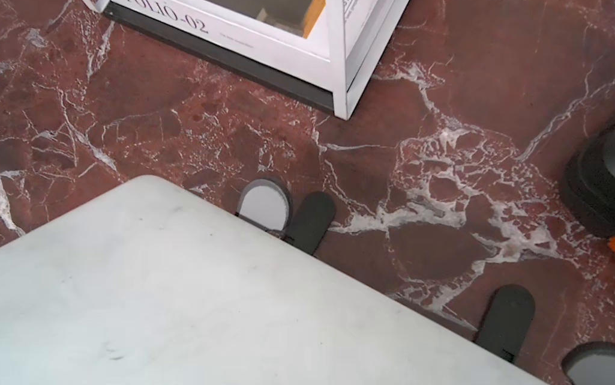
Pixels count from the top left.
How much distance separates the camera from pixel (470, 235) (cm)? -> 33.3 cm
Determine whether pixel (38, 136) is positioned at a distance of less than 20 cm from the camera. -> no
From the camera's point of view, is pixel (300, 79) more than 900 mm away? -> no
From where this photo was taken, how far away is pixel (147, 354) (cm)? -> 15.2 cm
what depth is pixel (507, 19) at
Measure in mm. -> 393 mm
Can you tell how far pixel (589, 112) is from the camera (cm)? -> 35.7 cm
